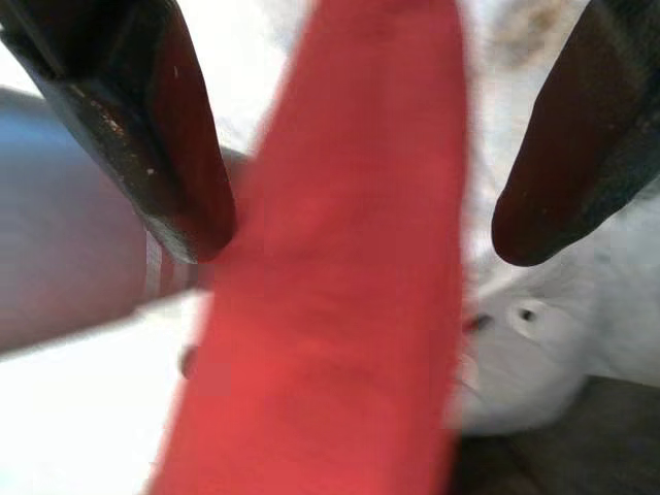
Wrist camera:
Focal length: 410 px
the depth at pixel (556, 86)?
Approximately 0.074 m
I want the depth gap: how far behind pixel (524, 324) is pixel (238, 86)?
Approximately 0.123 m
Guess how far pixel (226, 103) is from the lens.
Approximately 0.659 m
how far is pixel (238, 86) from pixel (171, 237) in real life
Approximately 0.646 m
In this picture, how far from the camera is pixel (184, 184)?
Approximately 0.067 m
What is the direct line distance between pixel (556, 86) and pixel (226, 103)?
Approximately 0.657 m
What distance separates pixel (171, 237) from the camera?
Approximately 0.080 m
